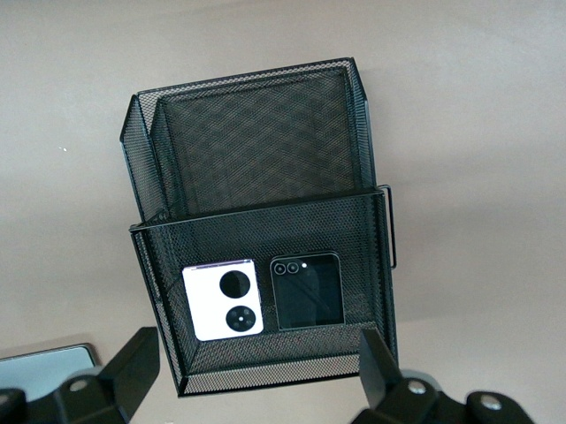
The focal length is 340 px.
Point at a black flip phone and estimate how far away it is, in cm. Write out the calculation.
Position in the image: (307, 292)
Opposite edges: (274, 294), (341, 288)
Apparent span = sqrt((341 - 274)**2 + (294 - 288)**2) = 67 px
Actual span ~ 6.9 cm
Depth = focal length * actual span / apparent span = 340 * 6.9 / 67 = 35.0 cm
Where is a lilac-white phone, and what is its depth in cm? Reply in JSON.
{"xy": [223, 299], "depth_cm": 35.5}
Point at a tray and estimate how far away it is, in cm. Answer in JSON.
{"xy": [266, 381], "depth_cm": 37.9}
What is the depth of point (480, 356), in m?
0.535
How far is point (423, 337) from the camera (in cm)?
52.8
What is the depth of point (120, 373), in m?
0.115
